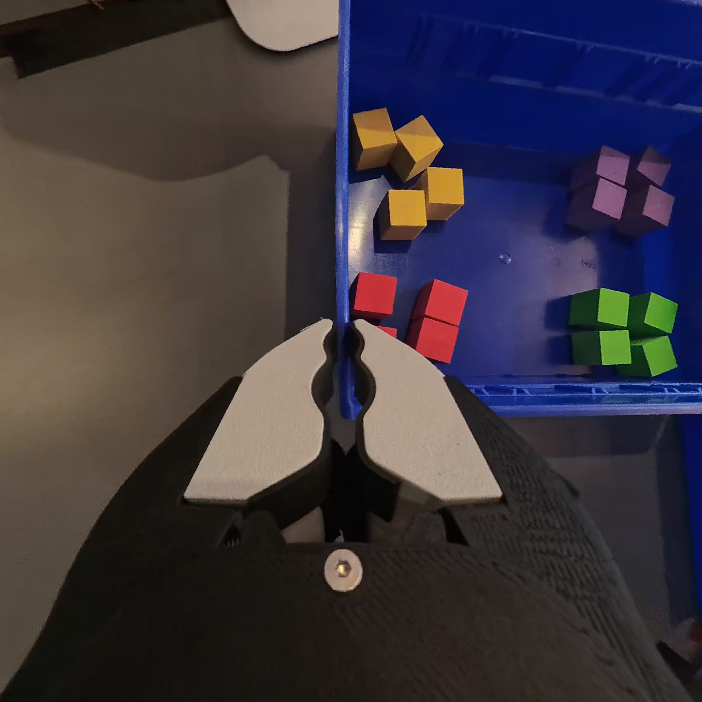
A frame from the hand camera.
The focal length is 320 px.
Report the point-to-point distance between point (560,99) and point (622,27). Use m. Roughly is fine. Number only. 0.04
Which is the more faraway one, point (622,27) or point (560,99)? point (560,99)
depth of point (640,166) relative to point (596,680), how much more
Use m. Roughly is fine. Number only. 0.21
